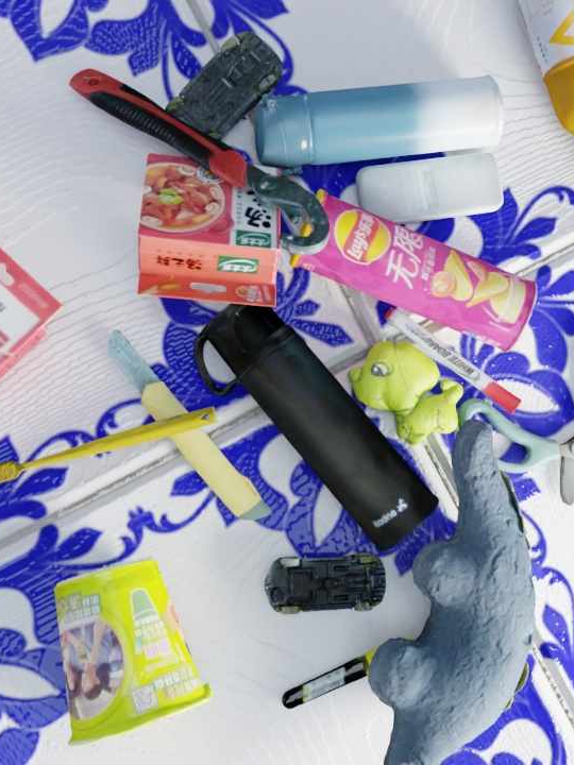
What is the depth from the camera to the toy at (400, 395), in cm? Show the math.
Edge pixels: (369, 351), (456, 430)
Actual size parallel to the image plane ≈ 10.6 cm
Size in pixels = √((456 - 369)² + (430 - 351)²) = 118 px
Focal length ≈ 980 px
Depth = focal length × actual size / size in pixels = 980 × 10.6 / 118 = 88.0 cm
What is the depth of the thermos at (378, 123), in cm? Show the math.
Edge pixels: (255, 137), (504, 113)
Actual size parallel to the image plane ≈ 22.3 cm
Size in pixels = √((504 - 255)² + (137 - 113)²) = 250 px
Depth = focal length × actual size / size in pixels = 980 × 22.3 / 250 = 87.4 cm
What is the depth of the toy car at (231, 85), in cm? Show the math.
Edge pixels: (268, 45), (191, 128)
Actual size parallel to the image plane ≈ 9.9 cm
Size in pixels = √((268 - 191)² + (128 - 45)²) = 113 px
Depth = focal length × actual size / size in pixels = 980 × 9.9 / 113 = 85.9 cm
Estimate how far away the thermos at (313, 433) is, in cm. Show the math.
Edge pixels: (211, 319), (418, 526)
Actual size parallel to the image plane ≈ 25.2 cm
Size in pixels = √((418 - 211)² + (526 - 319)²) = 293 px
Depth = focal length × actual size / size in pixels = 980 × 25.2 / 293 = 84.3 cm
